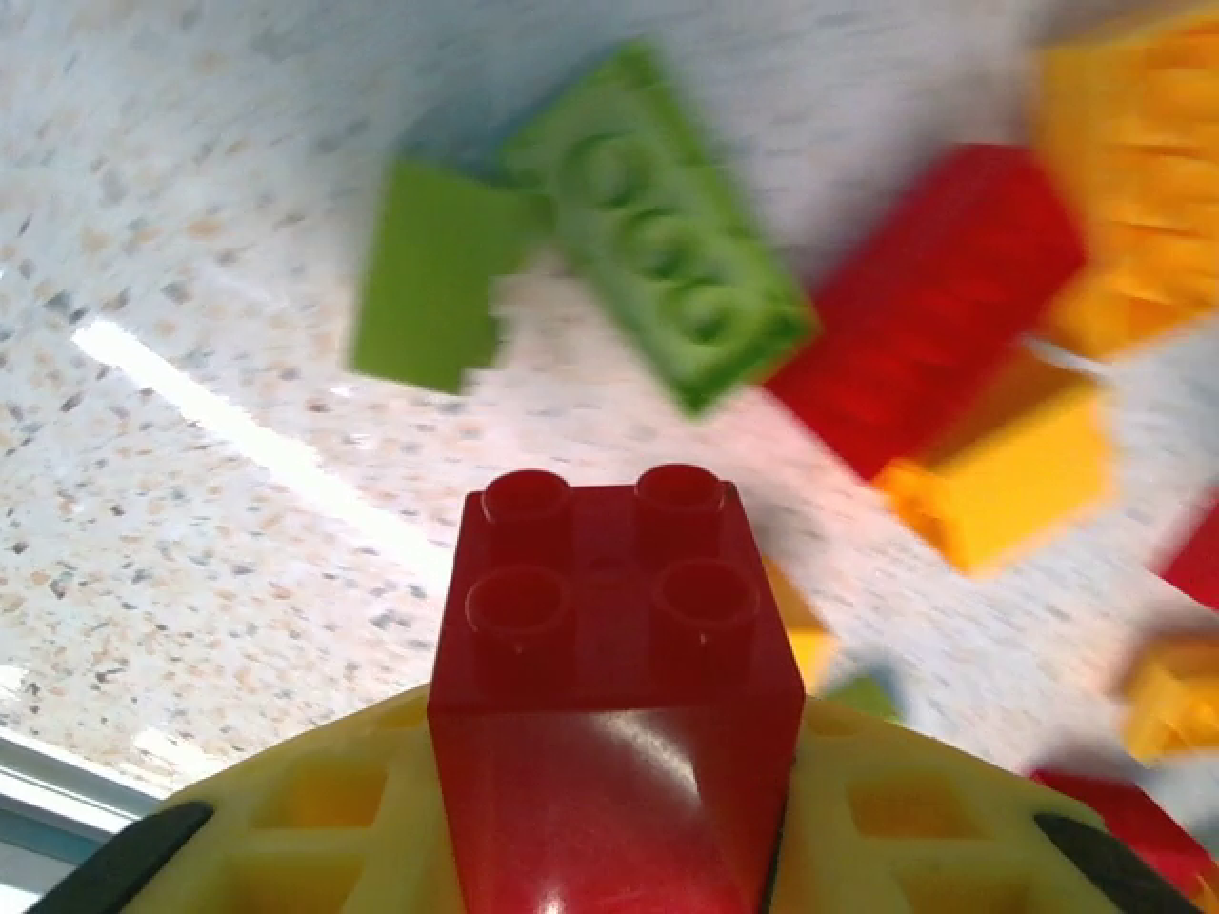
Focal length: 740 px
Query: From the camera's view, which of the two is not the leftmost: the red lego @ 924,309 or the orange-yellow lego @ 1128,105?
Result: The orange-yellow lego
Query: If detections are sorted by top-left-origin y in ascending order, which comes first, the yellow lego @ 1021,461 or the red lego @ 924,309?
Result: The red lego
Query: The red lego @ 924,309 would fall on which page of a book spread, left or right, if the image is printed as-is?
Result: Right
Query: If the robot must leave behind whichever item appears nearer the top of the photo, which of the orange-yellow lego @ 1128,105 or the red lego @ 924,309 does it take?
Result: The red lego
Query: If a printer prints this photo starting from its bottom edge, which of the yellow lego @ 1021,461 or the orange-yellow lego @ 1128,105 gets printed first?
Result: The yellow lego
